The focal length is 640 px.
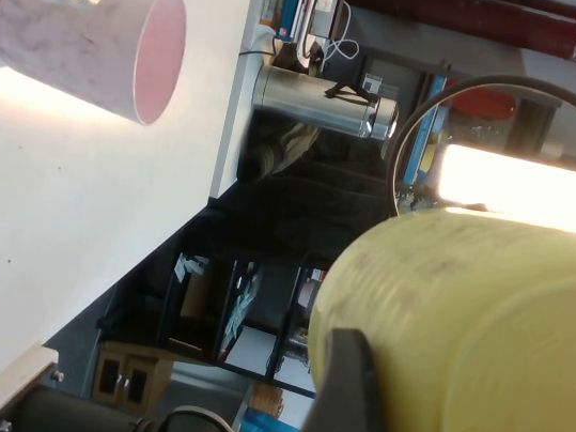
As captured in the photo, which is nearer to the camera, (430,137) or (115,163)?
(115,163)

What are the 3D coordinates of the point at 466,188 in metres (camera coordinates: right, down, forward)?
(0.384, -0.059, 1.392)

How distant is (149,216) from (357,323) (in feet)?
1.828

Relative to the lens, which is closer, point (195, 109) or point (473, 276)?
point (473, 276)

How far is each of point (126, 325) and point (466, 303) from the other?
228.9cm

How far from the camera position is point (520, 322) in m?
0.095

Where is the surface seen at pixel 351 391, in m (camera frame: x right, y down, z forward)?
(0.009, 0.024, 0.089)

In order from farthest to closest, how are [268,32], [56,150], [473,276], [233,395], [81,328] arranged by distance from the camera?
[233,395] → [81,328] → [268,32] → [56,150] → [473,276]

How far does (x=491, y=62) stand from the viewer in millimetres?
2413

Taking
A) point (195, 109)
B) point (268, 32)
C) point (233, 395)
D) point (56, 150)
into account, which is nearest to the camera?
point (56, 150)

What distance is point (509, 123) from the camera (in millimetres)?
2315

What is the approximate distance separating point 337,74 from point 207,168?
5.022 ft

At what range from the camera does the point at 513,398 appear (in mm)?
94

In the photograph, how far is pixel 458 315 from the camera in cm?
10.0

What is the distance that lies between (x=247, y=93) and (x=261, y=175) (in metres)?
0.145

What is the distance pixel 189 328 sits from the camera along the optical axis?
91.02 inches

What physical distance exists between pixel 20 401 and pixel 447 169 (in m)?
1.111

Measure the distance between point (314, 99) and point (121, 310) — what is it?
1.524 metres

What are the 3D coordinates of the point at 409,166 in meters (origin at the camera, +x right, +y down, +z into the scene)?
(0.429, -0.175, 2.278)

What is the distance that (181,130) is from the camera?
696 millimetres

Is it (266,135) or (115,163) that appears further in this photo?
(266,135)

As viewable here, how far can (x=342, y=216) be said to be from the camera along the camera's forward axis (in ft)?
5.101

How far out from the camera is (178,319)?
2.310 metres
